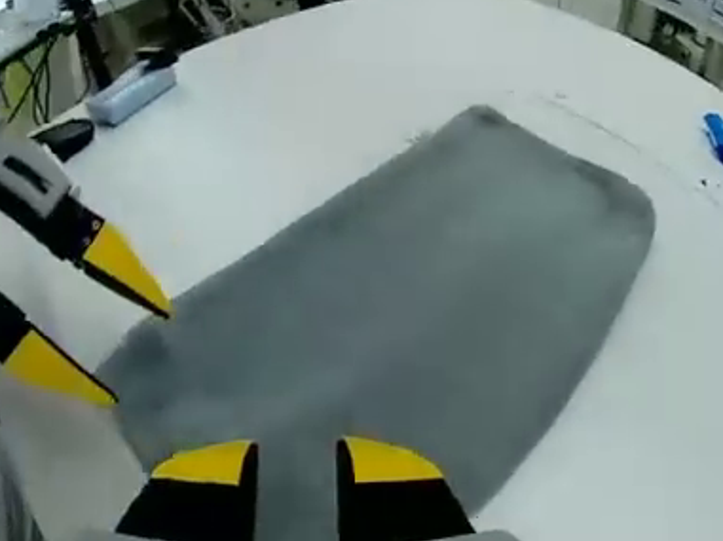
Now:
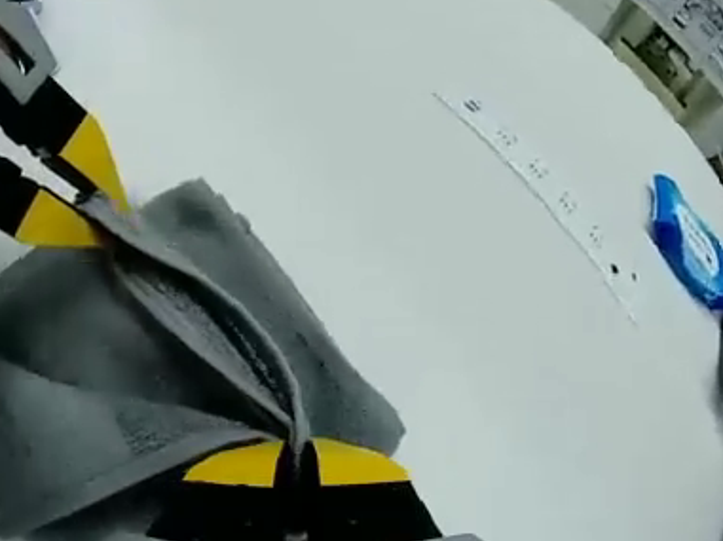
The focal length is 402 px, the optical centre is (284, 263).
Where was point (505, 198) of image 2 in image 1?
[599, 149]
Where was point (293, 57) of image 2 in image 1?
[412, 85]
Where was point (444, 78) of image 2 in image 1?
[521, 83]
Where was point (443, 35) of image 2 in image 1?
[503, 56]
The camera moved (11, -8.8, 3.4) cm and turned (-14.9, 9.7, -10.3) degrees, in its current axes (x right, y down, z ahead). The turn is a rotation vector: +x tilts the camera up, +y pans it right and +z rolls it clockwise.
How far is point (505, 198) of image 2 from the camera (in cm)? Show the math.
Same point in image 1: (599, 149)
Lens distortion: too large to triangulate
Depth ≈ 27.8 cm
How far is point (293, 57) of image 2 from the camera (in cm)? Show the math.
Same point in image 1: (412, 85)
Lens distortion: too large to triangulate
Depth ≈ 31.7 cm
